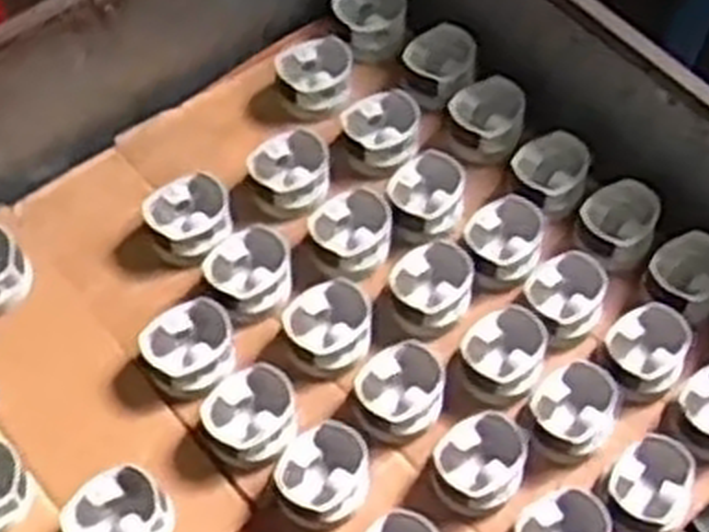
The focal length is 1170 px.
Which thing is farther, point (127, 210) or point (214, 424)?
point (127, 210)

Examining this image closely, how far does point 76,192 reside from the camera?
1.141 metres

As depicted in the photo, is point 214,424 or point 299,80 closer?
point 214,424

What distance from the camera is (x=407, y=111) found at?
1152 millimetres

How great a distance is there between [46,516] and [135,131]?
0.396 metres

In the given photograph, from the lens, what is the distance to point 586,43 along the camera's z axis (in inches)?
41.67

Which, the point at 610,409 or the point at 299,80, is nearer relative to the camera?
the point at 610,409

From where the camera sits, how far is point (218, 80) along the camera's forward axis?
121.2cm

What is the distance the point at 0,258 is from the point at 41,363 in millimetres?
100

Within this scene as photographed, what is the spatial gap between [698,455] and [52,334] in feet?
1.884

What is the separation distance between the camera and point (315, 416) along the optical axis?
1024 mm

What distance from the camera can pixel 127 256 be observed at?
1.087 meters

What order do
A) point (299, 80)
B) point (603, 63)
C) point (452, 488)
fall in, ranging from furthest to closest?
point (299, 80) > point (603, 63) > point (452, 488)

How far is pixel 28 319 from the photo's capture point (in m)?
1.052

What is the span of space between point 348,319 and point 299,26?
0.357 m

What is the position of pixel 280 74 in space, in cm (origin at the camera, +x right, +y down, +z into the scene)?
(-7.2, -18.9, 116.3)

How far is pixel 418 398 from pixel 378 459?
0.062 metres

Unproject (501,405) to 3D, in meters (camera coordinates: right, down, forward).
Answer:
(0.126, 0.120, 0.995)

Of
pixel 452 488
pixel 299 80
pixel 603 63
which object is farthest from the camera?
pixel 299 80

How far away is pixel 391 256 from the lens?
109.6 cm

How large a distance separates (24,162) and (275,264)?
26.4cm

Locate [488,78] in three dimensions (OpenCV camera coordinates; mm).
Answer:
(134, -187, 1155)

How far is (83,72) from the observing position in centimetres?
111.8
